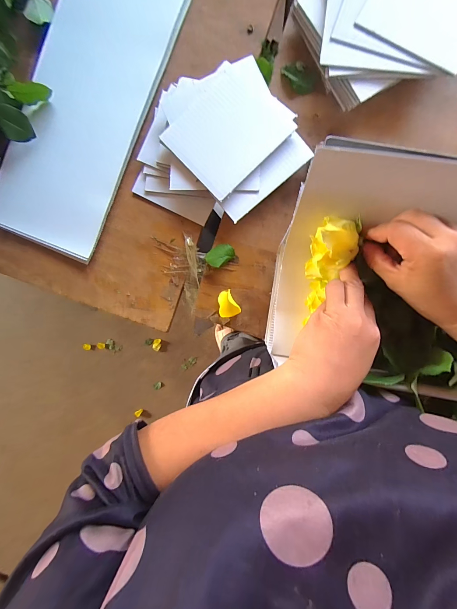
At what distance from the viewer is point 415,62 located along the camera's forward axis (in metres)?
0.367

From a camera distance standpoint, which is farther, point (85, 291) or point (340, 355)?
point (85, 291)

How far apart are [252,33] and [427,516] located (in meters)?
0.622

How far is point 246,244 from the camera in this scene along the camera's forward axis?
435 mm

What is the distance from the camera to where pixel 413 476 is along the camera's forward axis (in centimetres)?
14.0

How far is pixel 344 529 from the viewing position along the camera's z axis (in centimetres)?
12.8

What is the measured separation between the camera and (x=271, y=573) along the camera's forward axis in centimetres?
11.9

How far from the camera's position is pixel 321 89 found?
0.421 meters

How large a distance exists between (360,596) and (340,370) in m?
0.124

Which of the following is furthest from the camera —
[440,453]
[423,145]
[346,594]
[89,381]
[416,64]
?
[89,381]

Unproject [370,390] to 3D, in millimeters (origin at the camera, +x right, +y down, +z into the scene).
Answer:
(133, 81, 247)

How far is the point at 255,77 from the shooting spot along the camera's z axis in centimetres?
39.6

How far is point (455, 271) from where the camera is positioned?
0.202 m

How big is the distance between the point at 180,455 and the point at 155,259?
320 mm

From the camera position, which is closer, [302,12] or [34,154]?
[302,12]

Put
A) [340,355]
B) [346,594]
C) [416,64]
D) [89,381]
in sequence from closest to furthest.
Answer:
1. [346,594]
2. [340,355]
3. [416,64]
4. [89,381]

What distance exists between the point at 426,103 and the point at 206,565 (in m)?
0.616

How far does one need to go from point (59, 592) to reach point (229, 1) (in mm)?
725

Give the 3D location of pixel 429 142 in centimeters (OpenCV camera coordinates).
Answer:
(31.6, -25.5, 41.6)

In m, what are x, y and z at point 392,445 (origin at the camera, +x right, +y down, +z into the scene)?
(0.099, 0.085, 0.158)

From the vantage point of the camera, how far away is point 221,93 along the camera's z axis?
0.396 m

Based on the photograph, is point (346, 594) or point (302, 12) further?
point (302, 12)

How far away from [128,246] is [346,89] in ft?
1.345
